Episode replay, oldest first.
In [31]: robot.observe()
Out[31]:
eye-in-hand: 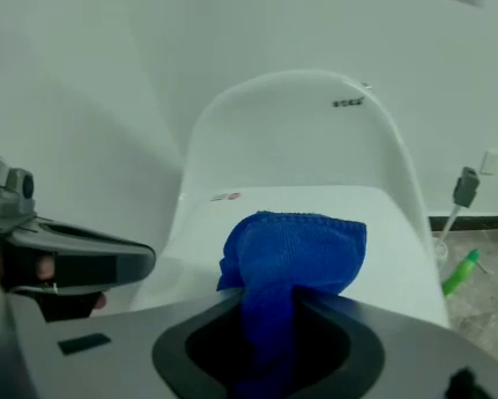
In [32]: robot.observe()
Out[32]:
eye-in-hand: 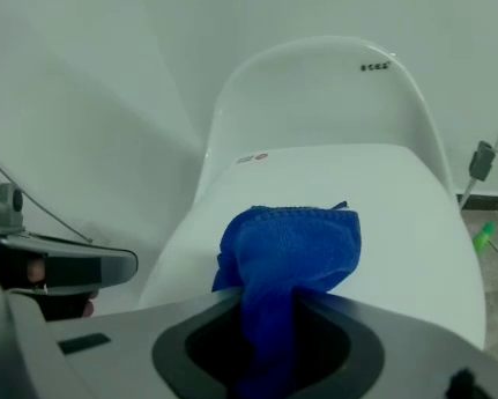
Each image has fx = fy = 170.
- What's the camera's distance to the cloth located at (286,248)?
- 86 mm
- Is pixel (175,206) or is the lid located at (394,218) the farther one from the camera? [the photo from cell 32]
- pixel (175,206)
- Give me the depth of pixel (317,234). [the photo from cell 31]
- 95 mm
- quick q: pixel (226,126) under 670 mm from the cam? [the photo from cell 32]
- yes
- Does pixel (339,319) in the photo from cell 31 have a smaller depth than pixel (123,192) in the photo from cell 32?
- yes
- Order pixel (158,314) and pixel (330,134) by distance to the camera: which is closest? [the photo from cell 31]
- pixel (158,314)
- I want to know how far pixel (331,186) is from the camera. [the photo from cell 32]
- 198 mm
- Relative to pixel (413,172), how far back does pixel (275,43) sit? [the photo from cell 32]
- 258 mm
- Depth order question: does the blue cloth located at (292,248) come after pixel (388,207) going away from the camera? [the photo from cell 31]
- no
